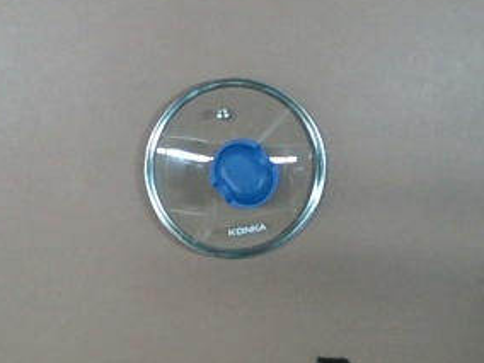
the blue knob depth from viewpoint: 58.4 centimeters
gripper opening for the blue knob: 6.2 centimeters
